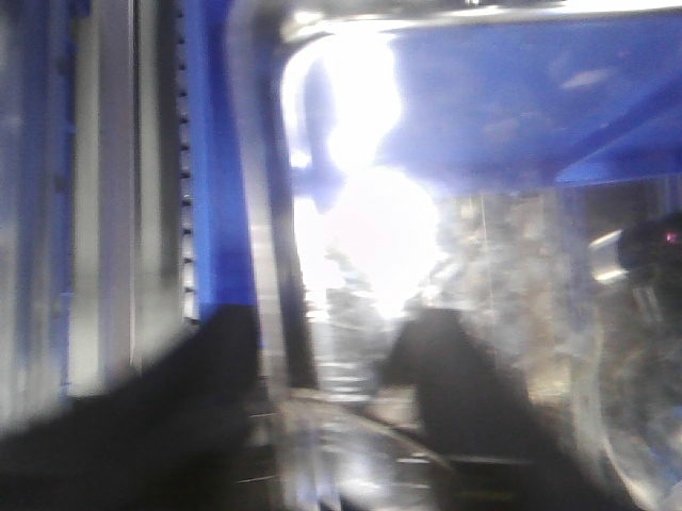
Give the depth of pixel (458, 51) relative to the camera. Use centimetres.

I'd say 16.2 centimetres.

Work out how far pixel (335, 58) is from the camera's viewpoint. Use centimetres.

Somewhere near 15.6 centimetres.

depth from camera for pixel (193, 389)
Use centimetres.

Roughly 8.5 centimetres.

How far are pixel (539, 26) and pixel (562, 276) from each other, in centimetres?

Roughly 20.6 centimetres.

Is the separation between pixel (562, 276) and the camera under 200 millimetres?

Nope

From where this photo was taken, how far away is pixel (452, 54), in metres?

Estimated at 0.164 metres.

